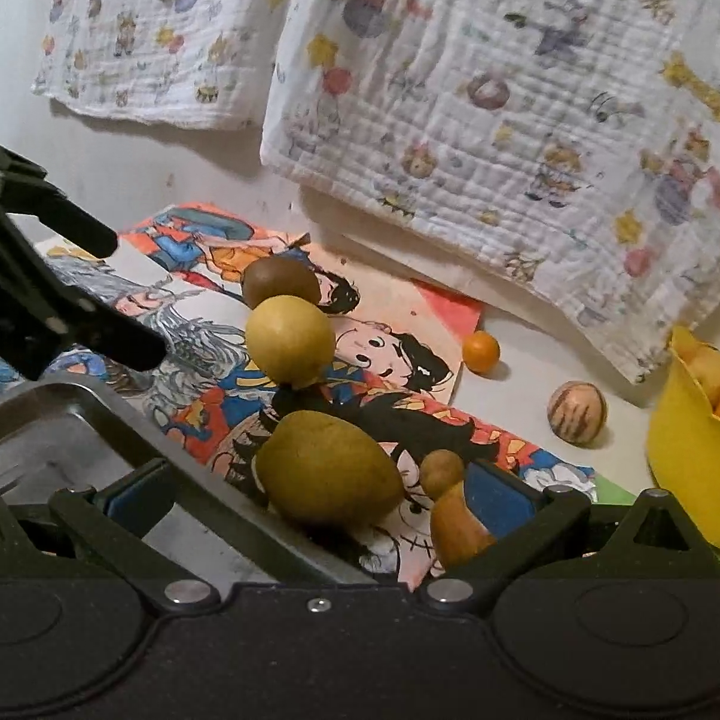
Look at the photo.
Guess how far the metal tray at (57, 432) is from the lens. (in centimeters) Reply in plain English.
21.6 cm.
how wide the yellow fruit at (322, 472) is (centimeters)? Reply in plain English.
6.5 cm
